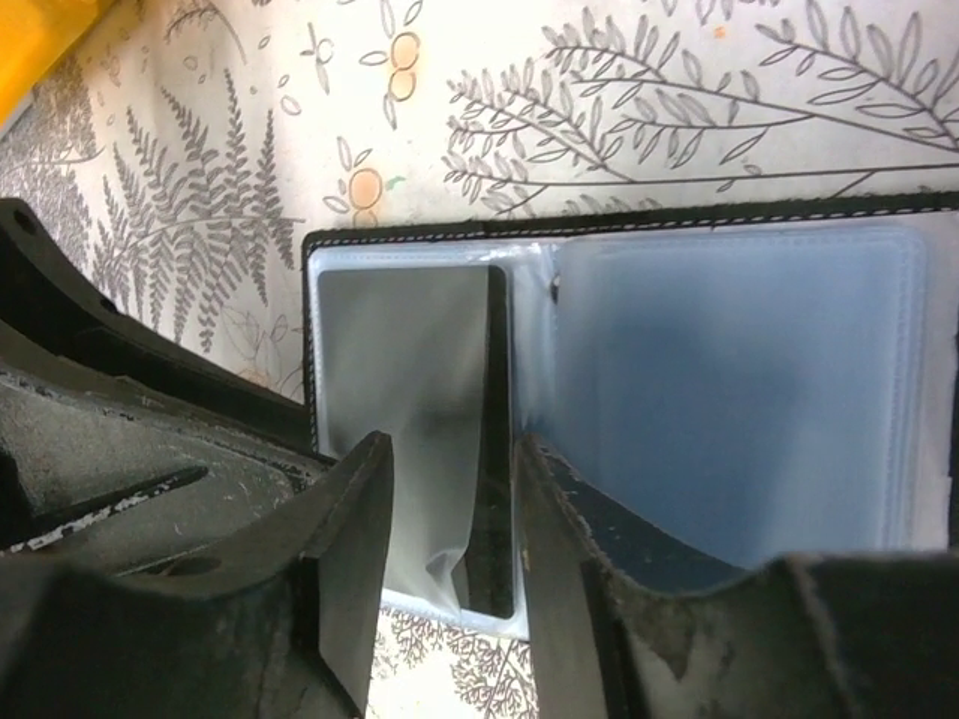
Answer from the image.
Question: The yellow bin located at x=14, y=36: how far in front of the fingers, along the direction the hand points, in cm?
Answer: 16 cm

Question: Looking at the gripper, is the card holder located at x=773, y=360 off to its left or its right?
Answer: right

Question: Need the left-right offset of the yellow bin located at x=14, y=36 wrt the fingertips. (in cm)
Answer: left: 16 cm

